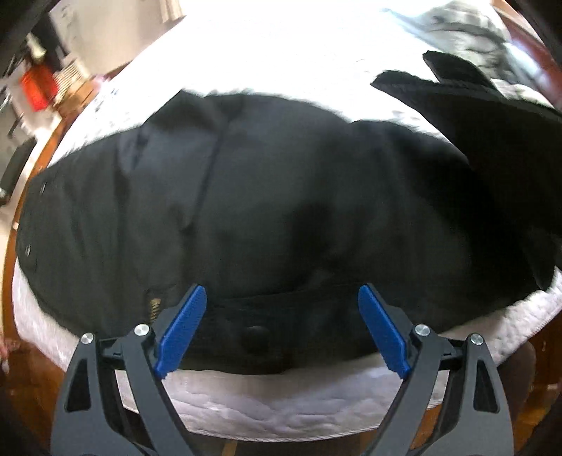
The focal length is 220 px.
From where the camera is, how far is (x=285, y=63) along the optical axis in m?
0.319

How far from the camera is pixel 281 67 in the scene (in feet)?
1.008

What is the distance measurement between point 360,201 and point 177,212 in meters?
0.143

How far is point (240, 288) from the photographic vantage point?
0.468ft

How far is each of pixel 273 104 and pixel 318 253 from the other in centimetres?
14.8

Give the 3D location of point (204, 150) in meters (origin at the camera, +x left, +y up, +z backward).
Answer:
(0.068, 0.072, -0.172)

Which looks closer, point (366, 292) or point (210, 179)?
point (366, 292)

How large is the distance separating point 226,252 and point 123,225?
0.099 metres

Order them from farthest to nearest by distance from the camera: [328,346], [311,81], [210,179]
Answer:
1. [311,81]
2. [210,179]
3. [328,346]

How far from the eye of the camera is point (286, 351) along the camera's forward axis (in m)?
0.129

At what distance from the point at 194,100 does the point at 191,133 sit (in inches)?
1.81

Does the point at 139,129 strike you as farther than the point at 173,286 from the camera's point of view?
Yes

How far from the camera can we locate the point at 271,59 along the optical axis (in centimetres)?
33.4

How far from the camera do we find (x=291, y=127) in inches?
6.99

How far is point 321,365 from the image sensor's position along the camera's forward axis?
13.7 centimetres

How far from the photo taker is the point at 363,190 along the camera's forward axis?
0.163 metres

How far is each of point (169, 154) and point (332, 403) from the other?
0.250m

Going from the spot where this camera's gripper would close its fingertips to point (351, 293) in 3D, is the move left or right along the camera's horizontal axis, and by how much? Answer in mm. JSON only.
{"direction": "right", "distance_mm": 49}

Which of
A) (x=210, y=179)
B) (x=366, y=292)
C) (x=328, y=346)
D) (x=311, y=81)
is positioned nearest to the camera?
(x=366, y=292)

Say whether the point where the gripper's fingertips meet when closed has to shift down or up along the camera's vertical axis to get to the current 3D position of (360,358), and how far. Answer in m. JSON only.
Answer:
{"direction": "down", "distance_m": 0.061}

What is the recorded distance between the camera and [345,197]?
160mm

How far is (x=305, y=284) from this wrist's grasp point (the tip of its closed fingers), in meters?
0.023

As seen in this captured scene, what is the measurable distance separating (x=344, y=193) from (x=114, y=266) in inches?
7.84

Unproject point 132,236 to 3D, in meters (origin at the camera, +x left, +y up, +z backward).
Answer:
(0.123, -0.004, -0.147)

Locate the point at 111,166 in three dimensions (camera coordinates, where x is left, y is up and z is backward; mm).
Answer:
(177, 68, -165)

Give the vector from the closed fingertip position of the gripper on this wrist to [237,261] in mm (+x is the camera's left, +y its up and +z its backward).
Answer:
(31, 15, -15)

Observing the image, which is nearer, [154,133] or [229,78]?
[154,133]
